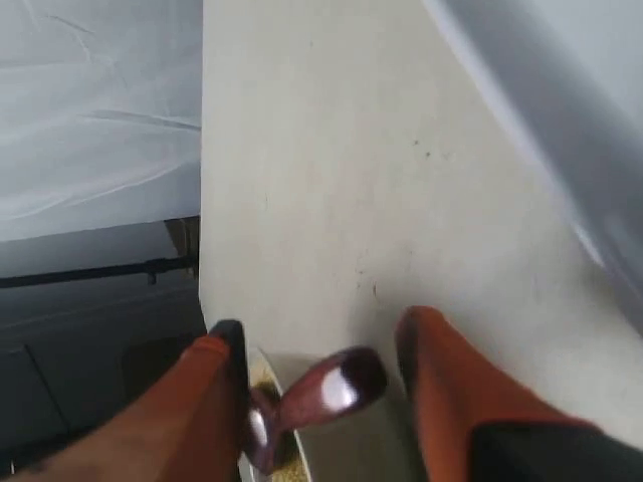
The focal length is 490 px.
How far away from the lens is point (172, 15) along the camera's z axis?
62.4cm

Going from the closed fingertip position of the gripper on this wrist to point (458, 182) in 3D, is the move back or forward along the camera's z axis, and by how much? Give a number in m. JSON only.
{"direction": "forward", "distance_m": 0.038}

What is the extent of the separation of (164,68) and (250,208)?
34.6 cm

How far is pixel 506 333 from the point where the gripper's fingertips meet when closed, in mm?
61

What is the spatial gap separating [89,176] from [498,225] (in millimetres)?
733

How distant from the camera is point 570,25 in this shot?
11.3 centimetres

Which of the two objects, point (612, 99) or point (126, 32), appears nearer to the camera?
point (612, 99)

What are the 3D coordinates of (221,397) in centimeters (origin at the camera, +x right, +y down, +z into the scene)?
(-1.9, 3.3, 9.4)

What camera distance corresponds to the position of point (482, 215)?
5.92 inches

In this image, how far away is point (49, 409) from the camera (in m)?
1.842

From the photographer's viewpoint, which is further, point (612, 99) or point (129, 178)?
point (129, 178)

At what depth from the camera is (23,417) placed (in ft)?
5.977

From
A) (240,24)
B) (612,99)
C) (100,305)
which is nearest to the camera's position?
(612,99)

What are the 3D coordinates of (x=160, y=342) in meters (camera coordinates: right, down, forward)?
(-0.570, 0.435, 1.771)

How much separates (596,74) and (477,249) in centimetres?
6.3

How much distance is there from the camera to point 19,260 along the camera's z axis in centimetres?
94.3

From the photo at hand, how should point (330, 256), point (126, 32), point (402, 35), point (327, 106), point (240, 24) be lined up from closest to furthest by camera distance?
point (402, 35) → point (327, 106) → point (330, 256) → point (240, 24) → point (126, 32)

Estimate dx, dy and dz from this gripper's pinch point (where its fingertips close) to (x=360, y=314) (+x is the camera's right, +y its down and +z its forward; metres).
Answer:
(0.018, 0.013, 0.126)

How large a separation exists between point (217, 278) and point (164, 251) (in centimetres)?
56.2

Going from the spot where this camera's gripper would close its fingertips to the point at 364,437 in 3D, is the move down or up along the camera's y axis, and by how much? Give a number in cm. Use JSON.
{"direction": "down", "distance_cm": 5.1}

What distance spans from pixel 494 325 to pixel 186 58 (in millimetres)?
620

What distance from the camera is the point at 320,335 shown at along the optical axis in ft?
1.003

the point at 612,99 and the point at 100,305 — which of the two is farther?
the point at 100,305

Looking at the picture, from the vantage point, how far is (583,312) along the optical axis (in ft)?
0.401

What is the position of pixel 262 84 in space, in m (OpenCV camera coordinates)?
(-0.039, -0.093, 0.340)

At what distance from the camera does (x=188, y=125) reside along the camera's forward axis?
744 millimetres

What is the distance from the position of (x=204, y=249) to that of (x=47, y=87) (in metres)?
0.293
